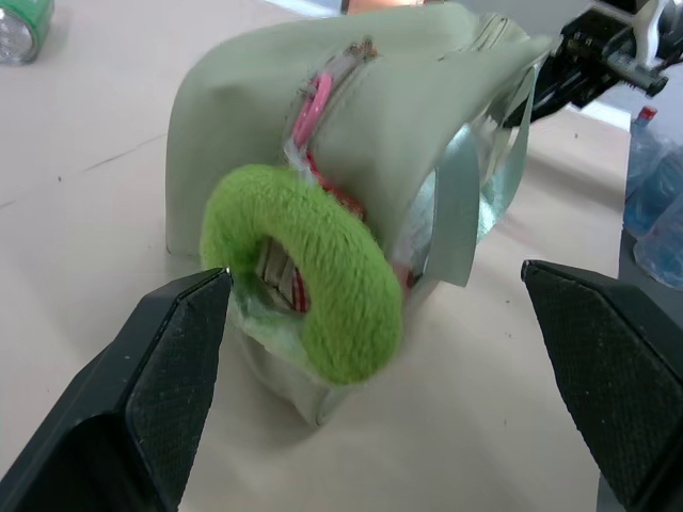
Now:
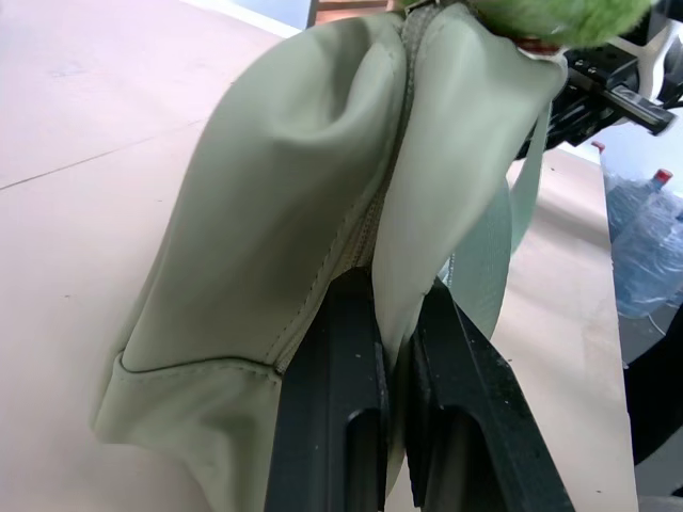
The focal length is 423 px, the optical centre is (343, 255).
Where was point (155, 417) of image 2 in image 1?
hidden
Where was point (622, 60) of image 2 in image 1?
[615, 29]
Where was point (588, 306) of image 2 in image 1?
[594, 261]
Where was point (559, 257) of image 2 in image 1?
[573, 218]
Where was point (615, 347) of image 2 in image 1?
hidden
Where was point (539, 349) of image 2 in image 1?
hidden
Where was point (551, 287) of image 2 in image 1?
[560, 244]
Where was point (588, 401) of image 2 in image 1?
hidden
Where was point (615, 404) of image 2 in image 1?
hidden
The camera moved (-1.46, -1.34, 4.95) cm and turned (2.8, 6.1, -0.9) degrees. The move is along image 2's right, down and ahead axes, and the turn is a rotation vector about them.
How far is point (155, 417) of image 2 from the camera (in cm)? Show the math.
In image 1: hidden, so can't triangulate
Depth ≈ 10.4 cm
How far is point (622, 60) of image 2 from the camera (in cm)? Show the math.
In image 1: (615, 29)
Lens distortion: small
Without the rotation = (615, 29) rotated by (-2.8, -6.1, 0.9) degrees = (553, 71)
Disparity in x = 553 − 622 = -69 px
Pixels from centre = 553 − 343 = 210 px
Depth = (focal length × move right − pixels from centre × move ahead) / disparity = (423 × (-1.46) − 210 × 4.95) / (-69) = (-617.58 − 1039.5) / (-69) = -1657.08 / (-69) = 24.0 cm
